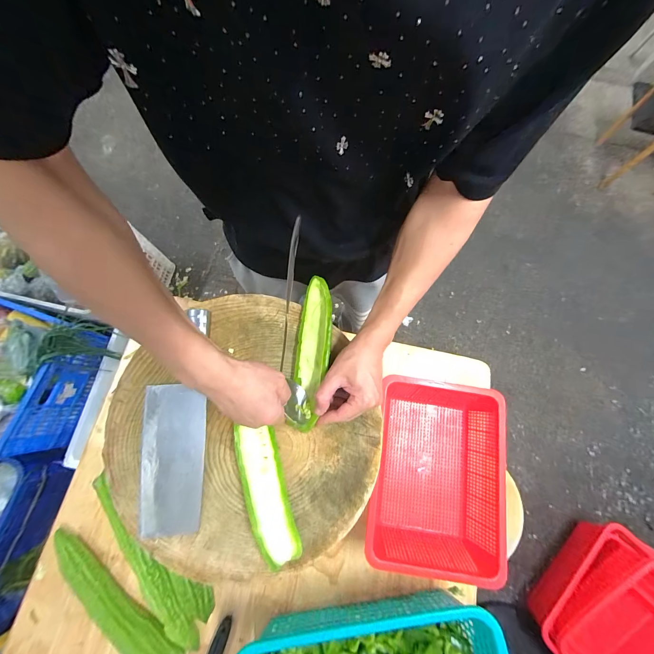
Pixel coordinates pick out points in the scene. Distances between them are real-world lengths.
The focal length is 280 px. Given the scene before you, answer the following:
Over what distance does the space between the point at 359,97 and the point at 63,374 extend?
4.455ft

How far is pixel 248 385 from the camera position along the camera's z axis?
321 mm

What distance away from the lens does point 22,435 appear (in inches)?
38.34

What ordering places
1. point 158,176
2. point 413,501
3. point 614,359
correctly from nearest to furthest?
point 413,501, point 614,359, point 158,176

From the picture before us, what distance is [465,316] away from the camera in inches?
57.60

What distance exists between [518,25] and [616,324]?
1.893 m

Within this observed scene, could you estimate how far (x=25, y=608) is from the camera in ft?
1.620

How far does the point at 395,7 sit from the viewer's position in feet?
0.516

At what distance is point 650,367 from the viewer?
1.413 meters

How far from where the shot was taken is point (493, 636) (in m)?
0.400

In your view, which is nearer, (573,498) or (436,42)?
(436,42)

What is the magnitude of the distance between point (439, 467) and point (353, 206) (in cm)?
50.9

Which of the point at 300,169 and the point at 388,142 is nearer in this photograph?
the point at 388,142

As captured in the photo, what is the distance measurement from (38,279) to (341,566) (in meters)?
1.555

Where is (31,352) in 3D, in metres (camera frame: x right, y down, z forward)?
(-1.113, 0.096, 1.064)

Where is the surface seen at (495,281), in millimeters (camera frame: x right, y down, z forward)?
(902, -246, 1516)

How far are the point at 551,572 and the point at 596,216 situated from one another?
1.846 m

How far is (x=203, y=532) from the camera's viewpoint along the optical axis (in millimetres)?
397

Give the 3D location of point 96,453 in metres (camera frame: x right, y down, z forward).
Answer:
(-0.462, 0.254, 0.566)

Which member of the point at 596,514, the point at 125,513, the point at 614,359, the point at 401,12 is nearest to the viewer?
the point at 401,12

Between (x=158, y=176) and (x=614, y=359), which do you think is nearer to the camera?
(x=614, y=359)

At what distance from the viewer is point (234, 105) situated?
246 millimetres

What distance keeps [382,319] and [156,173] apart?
185.3 centimetres
